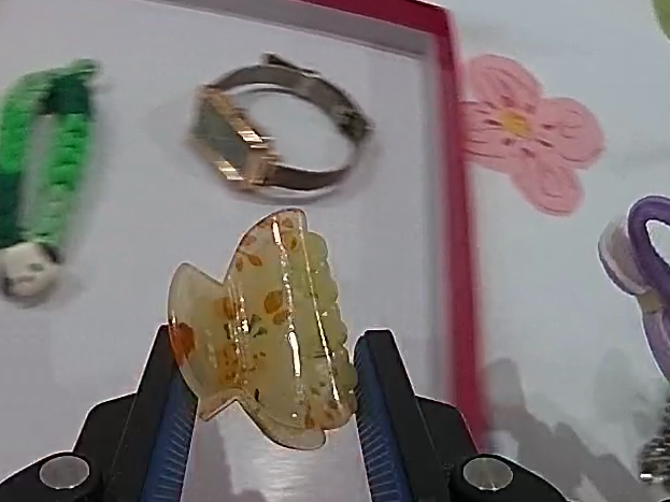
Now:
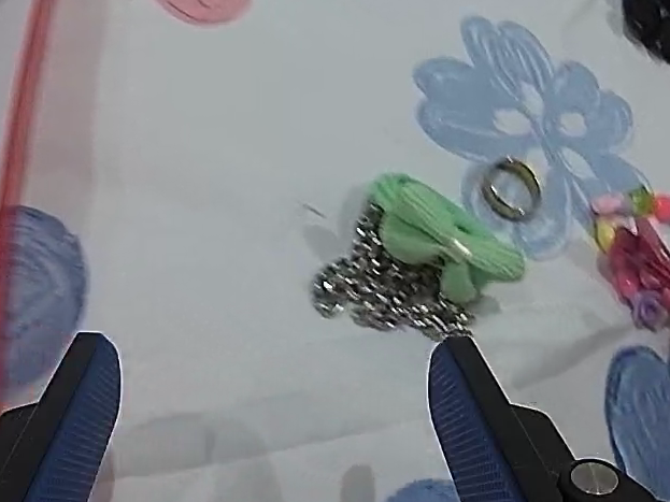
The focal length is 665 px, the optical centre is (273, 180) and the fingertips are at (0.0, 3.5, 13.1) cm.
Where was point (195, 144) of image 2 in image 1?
[561, 332]
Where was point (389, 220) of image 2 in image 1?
out of view
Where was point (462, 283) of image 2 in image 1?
out of view
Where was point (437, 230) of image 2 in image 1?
out of view
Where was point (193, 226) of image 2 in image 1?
[565, 406]
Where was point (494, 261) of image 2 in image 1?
out of view
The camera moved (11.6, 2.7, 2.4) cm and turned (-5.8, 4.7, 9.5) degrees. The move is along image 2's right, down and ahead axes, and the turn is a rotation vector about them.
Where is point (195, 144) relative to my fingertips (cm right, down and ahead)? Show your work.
In image 1: (561, 332)
Lens distortion: too large to triangulate
Depth ≈ 20.9 cm
Right of the camera = (x - centre x) · depth / focal length = (195 - 273) · 20.9 / 665 = -2.5 cm
Down from the camera = (y - centre y) · depth / focal length = (144 - 180) · 20.9 / 665 = -1.1 cm
Offset = (right, down, depth) - fingertips = (-2.5, -1.1, 20.9) - (0.0, 3.5, 13.1) = (-2.5, -4.6, 7.8) cm
Is that point where the fingertips would close? no
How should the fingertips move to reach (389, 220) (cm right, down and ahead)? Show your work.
In image 1: out of view, so can't triangulate
Depth ≈ 19.3 cm
Right of the camera = (x - centre x) · depth / focal length = (389 - 273) · 19.3 / 665 = 3.4 cm
Down from the camera = (y - centre y) · depth / focal length = (220 - 180) · 19.3 / 665 = 1.2 cm
Offset = (right, down, depth) - fingertips = (3.4, 1.2, 19.3) - (0.0, 3.5, 13.1) = (3.4, -2.3, 6.2) cm
Is that point where the fingertips would close? no
